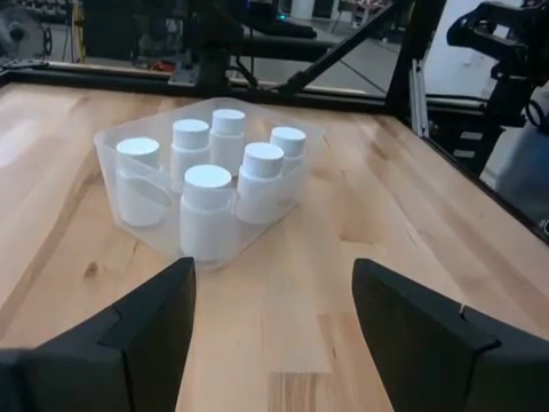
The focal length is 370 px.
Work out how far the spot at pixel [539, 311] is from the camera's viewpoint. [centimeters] 27.7 centimeters, roughly.
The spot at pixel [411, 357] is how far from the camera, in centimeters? It's roughly 7.9 centimeters from the lens.
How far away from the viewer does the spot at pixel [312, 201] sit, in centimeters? 34.0 centimeters or so.
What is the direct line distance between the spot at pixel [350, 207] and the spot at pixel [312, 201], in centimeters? That's roughly 3.5 centimeters.
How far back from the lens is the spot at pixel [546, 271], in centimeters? I'd estimate 31.4 centimeters.
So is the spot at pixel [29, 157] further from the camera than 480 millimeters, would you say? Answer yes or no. No.
